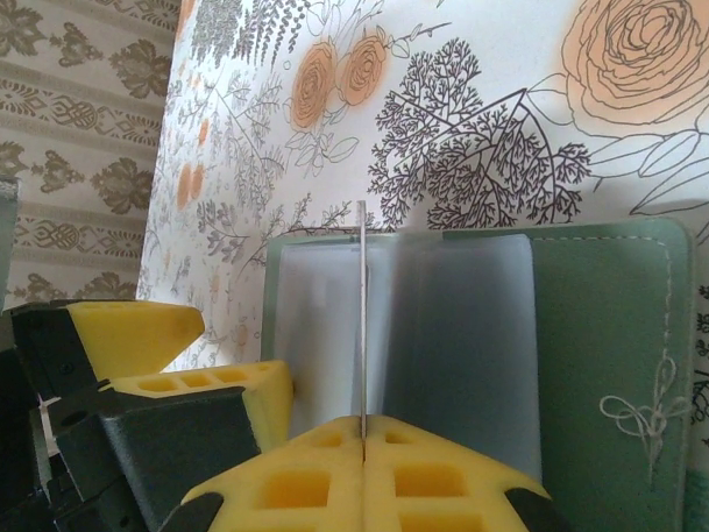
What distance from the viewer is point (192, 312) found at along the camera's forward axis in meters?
0.24

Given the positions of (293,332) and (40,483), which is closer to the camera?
(40,483)

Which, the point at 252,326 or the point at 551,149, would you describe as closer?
the point at 551,149

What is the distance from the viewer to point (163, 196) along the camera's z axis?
1.465ft

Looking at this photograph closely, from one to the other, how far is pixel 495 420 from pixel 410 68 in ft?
0.36

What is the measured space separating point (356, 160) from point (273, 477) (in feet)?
0.40

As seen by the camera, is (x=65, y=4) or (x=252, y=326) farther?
(x=65, y=4)

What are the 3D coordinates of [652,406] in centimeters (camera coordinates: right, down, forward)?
(5.2, 2.4, 7.8)

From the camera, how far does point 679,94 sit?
0.08 m

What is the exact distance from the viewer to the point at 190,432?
124 millimetres

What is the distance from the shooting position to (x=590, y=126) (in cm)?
9.6

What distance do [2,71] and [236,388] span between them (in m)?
0.53

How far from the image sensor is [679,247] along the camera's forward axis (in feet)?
0.25

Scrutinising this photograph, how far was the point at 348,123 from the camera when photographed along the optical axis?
0.18 meters

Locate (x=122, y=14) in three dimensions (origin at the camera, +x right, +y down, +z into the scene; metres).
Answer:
(-0.269, -0.292, 0.522)

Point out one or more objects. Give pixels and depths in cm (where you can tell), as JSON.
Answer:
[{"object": "open card holder", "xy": [598, 325], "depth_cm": 8.6}, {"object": "credit card", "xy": [362, 312]}]

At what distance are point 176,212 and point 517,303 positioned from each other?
0.35 meters

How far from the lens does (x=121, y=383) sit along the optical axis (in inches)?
5.13
